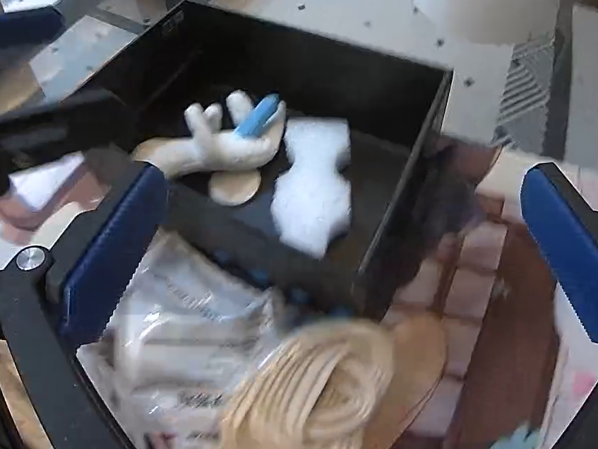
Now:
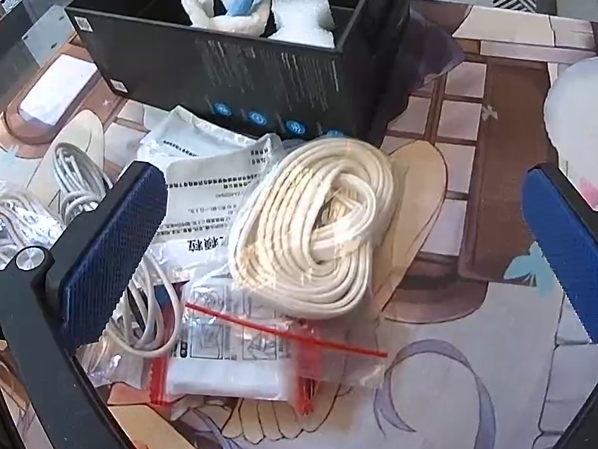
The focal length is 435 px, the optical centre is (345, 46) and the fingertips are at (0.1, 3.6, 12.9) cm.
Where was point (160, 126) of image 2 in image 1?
[153, 253]
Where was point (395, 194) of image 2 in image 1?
[393, 377]
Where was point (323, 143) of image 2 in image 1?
[328, 324]
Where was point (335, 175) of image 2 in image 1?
[338, 361]
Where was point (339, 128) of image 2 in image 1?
[346, 302]
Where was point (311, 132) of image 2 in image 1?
[315, 302]
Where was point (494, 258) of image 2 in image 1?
[477, 440]
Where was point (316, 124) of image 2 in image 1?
[322, 297]
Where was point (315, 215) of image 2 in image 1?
[314, 400]
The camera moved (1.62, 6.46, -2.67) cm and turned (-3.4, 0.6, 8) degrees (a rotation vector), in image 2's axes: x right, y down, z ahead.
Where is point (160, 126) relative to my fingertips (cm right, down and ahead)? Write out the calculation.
Match in image 1: (153, 253)
Lens distortion: too large to triangulate
Depth by eye ≈ 22.4 cm
Right of the camera ≈ -10.3 cm
Down from the camera ≈ 4.5 cm
Offset = (right, down, depth) - fingertips = (-10.3, 4.5, 22.4) - (0.1, 3.6, 12.9) = (-10.4, 0.9, 9.5) cm
Between the fingers? no
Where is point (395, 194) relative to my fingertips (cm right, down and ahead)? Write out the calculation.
Match in image 1: (393, 377)
Lens distortion: too large to triangulate
Depth by eye ≈ 18.7 cm
Right of the camera ≈ 2.3 cm
Down from the camera ≈ 6.7 cm
Offset = (right, down, depth) - fingertips = (2.3, 6.7, 18.7) - (0.1, 3.6, 12.9) = (2.2, 3.1, 5.8) cm
Between the fingers? no
